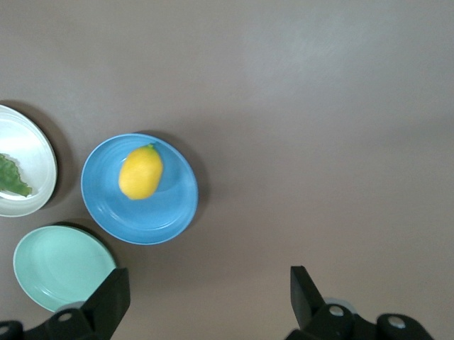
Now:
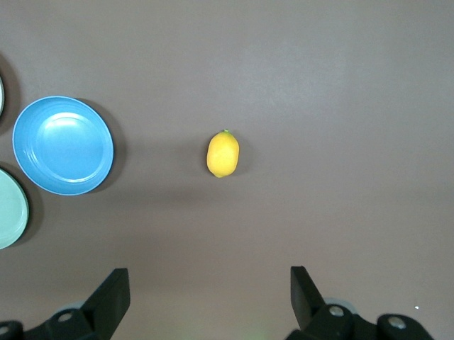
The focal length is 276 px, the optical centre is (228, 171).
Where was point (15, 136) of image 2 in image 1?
[84, 190]
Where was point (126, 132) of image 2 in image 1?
[204, 158]
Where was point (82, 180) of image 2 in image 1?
[166, 224]
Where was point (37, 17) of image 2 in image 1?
[74, 48]
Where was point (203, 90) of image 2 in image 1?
[288, 84]
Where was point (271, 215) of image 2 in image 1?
[399, 218]
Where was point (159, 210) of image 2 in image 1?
[260, 238]
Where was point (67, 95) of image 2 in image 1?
[127, 130]
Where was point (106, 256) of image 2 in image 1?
[208, 297]
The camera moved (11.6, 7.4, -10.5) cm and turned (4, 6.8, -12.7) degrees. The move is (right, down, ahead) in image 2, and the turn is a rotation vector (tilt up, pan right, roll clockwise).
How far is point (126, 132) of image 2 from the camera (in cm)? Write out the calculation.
In image 1: (204, 158)
Lens distortion: small
Corrected for the turn = (204, 158) rotated by (-4, -6.8, 12.7) degrees = (172, 168)
Parallax in x = 172 − 126 = 46 px
Pixels from centre = 172 − 228 = -56 px
Depth = (focal length × move right − pixels from centre × move ahead) / parallax = (276 × 11.6 − (-56) × (-10.5)) / 46 = (3201.6 − 588) / 46 = 2613.6 / 46 = 56.8 cm
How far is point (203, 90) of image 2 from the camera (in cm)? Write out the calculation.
In image 1: (288, 84)
Lens distortion: small
Corrected for the turn = (288, 84) rotated by (-4, -6.8, 12.7) degrees = (269, 117)
Parallax in x = 269 − 203 = 66 px
Pixels from centre = 269 − 228 = 41 px
Depth = (focal length × move right − pixels from centre × move ahead) / parallax = (276 × 11.6 − 41 × (-10.5)) / 66 = (3201.6 − (-430.5)) / 66 = 3632.1 / 66 = 55.0 cm
